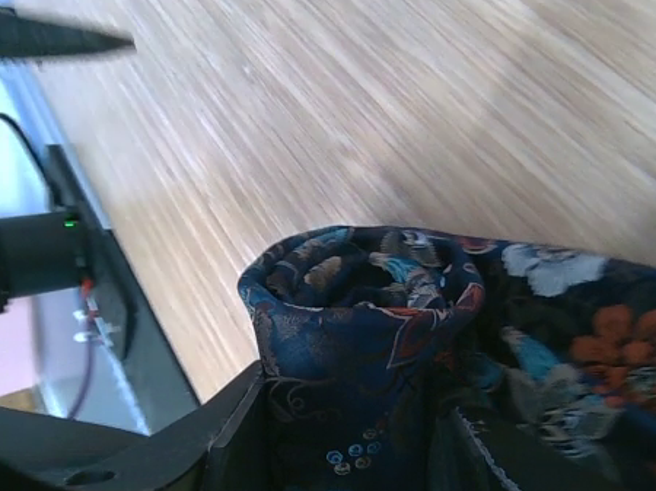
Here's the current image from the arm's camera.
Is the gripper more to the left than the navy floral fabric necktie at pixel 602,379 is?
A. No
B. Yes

B

